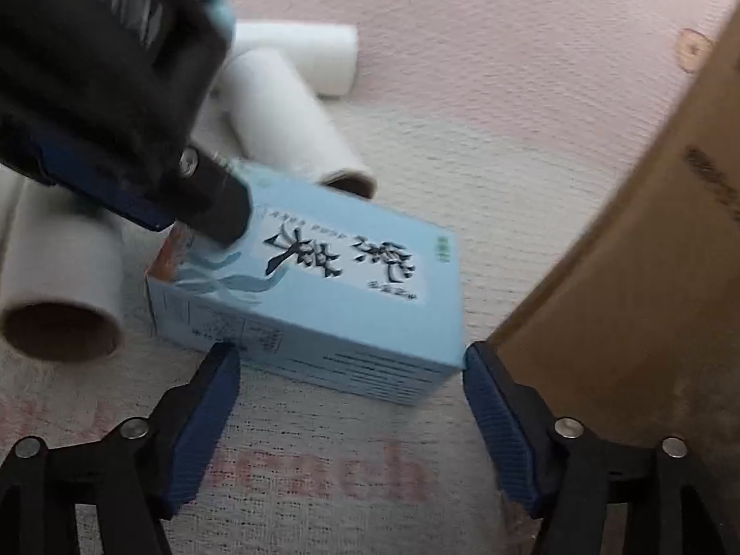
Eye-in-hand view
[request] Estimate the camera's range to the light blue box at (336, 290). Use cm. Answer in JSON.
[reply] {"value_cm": 12}
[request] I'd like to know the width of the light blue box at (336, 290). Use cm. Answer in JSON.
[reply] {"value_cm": 7}
